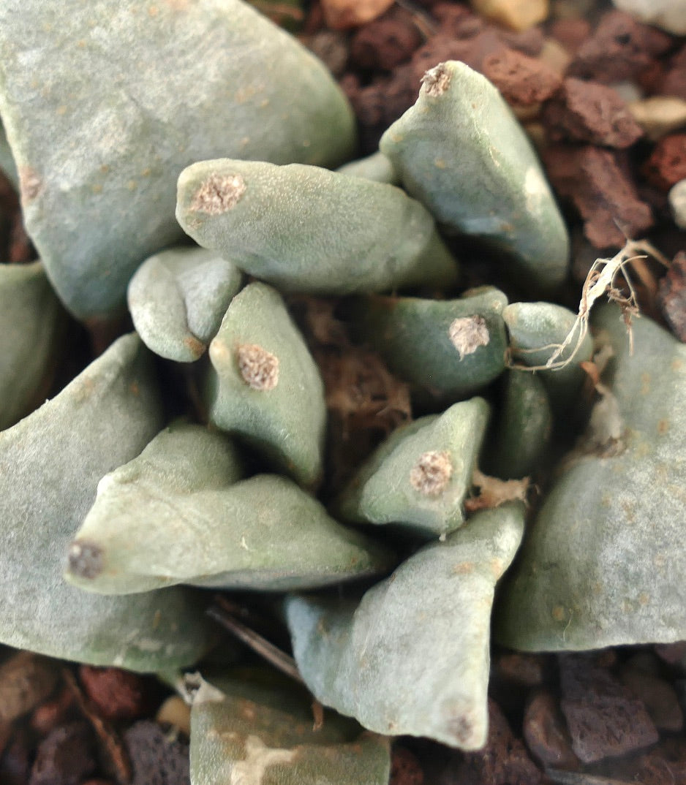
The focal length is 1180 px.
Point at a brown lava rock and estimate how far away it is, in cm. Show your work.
Pixel: (598, 193)
Edge pixels: (556, 145), (636, 236)
Size in the image = sqrt((636 - 556)**2 + (236 - 145)**2) = 121 px
True size ~ 1.1 cm
Depth = focal length * true size / size in the image = 1180 * 1.1 / 121 = 10.7 cm
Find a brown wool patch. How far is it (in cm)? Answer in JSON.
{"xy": [219, 194], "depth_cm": 8.8}
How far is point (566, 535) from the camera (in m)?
0.095
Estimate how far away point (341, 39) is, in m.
0.124
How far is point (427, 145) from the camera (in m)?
0.094
